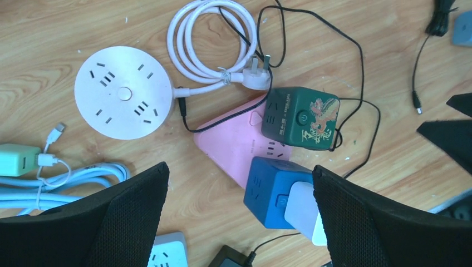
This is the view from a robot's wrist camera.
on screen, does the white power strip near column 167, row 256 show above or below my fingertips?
below
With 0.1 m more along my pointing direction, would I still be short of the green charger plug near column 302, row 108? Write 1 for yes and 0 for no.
0
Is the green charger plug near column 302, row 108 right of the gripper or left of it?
right
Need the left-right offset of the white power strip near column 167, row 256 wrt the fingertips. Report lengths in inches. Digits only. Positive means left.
3.4
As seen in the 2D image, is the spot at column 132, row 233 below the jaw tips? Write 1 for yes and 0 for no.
1
